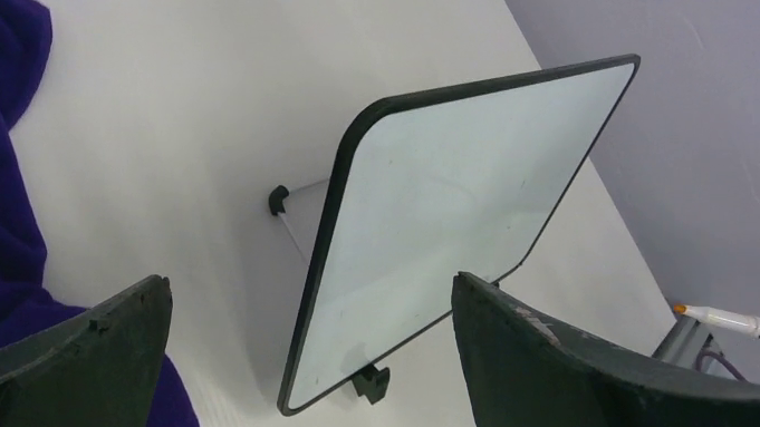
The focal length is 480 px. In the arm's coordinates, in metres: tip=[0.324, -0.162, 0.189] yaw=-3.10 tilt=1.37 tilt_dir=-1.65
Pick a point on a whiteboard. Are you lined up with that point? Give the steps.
Whiteboard: at (460, 156)
Going straight down, the gripper lands at: (161, 367)
Error right in the image ≈ 0.095 m
Error up in the image ≈ 0.087 m
Image right, in the arm's axes = (cos(yaw), sin(yaw)) = (cos(-3.10), sin(-3.10)) = (-0.999, -0.042)
Image up, in the arm's axes = (-sin(yaw), cos(yaw)) = (0.042, -0.999)
Move = error right * image right + error up * image up = 0.095 * (-0.999, -0.042) + 0.087 * (0.042, -0.999) = (-0.091, -0.091) m
Goal = tip + move = (0.324, -0.162) + (-0.091, -0.091) = (0.233, -0.253) m
Length of the move = sqrt((-0.091)^2 + (-0.091)^2) = 0.129 m
Lined up (within 0.02 m)? 0.129 >= 0.02, so no
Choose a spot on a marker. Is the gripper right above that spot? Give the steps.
Marker: at (756, 327)
Going straight down, the gripper lands at: (161, 367)
Error right in the image ≈ 0.223 m
Error up in the image ≈ 0.005 m
Image right, in the arm's axes = (cos(yaw), sin(yaw)) = (cos(-3.10), sin(-3.10)) = (-0.999, -0.042)
Image up, in the arm's axes = (-sin(yaw), cos(yaw)) = (0.042, -0.999)
Move = error right * image right + error up * image up = 0.223 * (-0.999, -0.042) + 0.005 * (0.042, -0.999) = (-0.223, -0.014) m
Goal = tip + move = (0.324, -0.162) + (-0.223, -0.014) = (0.101, -0.176) m
Length of the move = sqrt((-0.223)^2 + (-0.014)^2) = 0.223 m
Lined up (within 0.02 m)? 0.223 >= 0.02, so no
